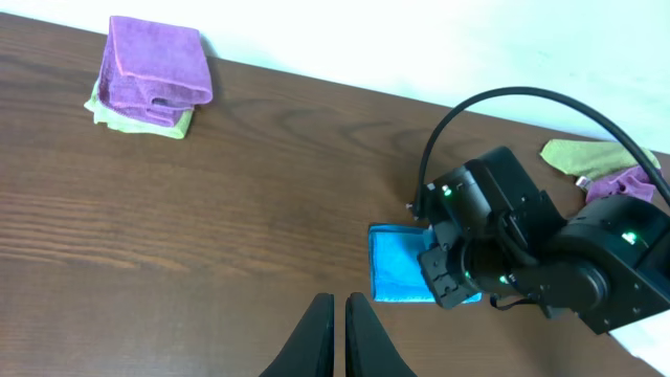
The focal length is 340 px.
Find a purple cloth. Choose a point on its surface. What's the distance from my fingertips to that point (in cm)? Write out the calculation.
Where the fingertips would meet: at (333, 309), depth: about 9.5 cm
Purple cloth: at (154, 71), depth: about 43.4 cm
Ahead = object depth - fingertip depth = 43.4 - 9.5 = 33.9 cm
Right of the fingertips: about -23.4 cm
Down from the fingertips: about -18.5 cm
Straight-line distance = sqrt(ahead^2 + right^2 + down^2) = sqrt(33.9^2 + (-23.4)^2 + (-18.5)^2) = 45.2 cm
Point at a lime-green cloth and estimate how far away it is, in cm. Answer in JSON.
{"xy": [584, 158], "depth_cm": 69.6}
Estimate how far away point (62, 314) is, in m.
0.373
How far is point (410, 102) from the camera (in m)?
0.662
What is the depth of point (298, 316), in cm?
44.6
